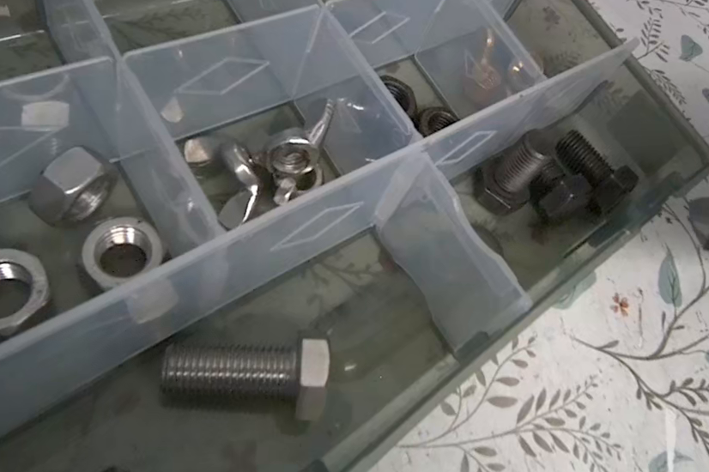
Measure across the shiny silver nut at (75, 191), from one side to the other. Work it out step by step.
Actual span ≈ 2.0 cm
Opposite edges: (46, 168), (97, 209)
Span in the image = √((97 − 46)² + (209 − 168)²) = 65 px
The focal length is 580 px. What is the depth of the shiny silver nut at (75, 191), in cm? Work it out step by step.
Depth = focal length × actual span / span in the image = 580 × 2.0 / 65 = 17.8 cm
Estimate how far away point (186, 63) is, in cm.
18.8
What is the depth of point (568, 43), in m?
0.304
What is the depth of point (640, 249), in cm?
29.4
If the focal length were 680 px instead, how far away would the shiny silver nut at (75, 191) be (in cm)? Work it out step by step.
Depth = focal length × actual span / span in the image = 680 × 2.0 / 65 = 20.9 cm
